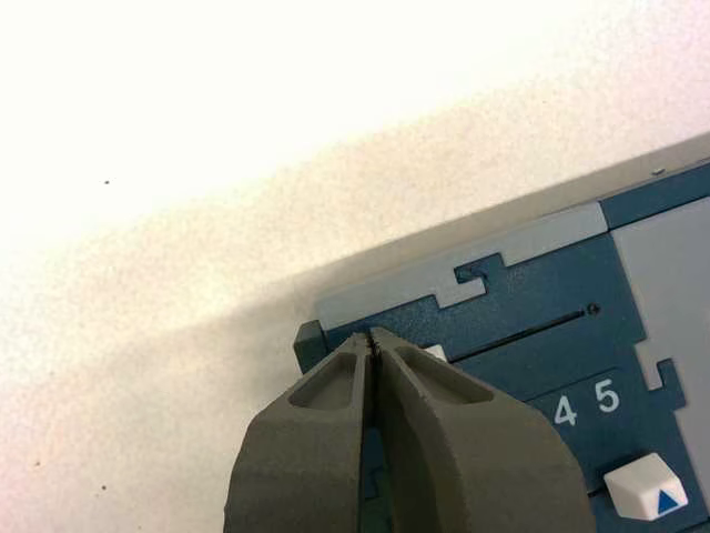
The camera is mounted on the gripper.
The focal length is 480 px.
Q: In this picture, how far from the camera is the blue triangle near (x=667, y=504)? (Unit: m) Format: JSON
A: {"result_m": 0.14}
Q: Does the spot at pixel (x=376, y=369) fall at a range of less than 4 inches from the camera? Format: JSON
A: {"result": false}
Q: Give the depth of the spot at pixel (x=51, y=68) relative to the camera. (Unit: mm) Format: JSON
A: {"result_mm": 229}
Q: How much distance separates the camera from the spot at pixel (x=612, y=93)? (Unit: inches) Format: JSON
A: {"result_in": 10}
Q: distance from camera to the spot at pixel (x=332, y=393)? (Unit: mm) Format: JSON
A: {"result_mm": 95}
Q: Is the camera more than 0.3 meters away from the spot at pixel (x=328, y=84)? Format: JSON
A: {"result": false}
